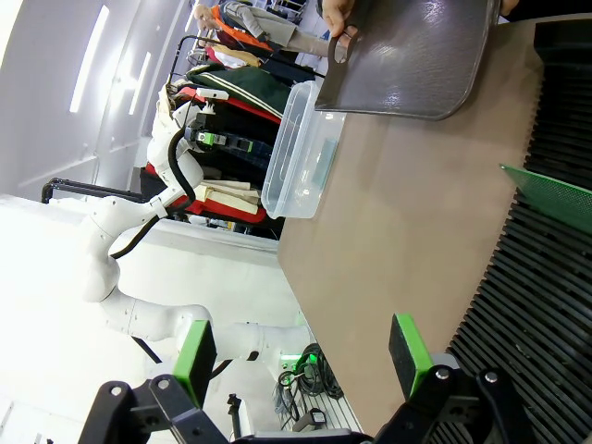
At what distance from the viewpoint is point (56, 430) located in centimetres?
190.6

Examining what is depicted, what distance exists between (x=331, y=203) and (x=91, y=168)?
13.072 feet

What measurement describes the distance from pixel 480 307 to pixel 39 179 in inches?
127.19

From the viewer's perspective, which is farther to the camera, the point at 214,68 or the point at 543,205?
the point at 214,68

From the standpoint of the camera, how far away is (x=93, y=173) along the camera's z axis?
373.7 cm

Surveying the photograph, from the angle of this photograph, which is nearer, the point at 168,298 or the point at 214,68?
the point at 214,68

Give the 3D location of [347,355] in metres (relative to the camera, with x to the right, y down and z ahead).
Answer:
(0.084, 0.210, 0.526)

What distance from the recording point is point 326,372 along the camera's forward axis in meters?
0.83

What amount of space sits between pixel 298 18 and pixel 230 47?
2929 mm

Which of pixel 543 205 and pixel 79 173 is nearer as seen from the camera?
pixel 543 205

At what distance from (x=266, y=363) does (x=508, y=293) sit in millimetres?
823

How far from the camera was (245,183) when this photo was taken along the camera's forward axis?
2011mm

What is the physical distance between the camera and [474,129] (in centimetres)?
34.7

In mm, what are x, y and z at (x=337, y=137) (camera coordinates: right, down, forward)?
(92, -208, 734)

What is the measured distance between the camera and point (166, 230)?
6.603 ft

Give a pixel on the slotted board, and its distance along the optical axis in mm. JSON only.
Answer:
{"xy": [550, 196], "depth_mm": 192}

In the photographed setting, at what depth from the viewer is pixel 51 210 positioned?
5.713 feet

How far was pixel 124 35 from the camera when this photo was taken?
3.24m
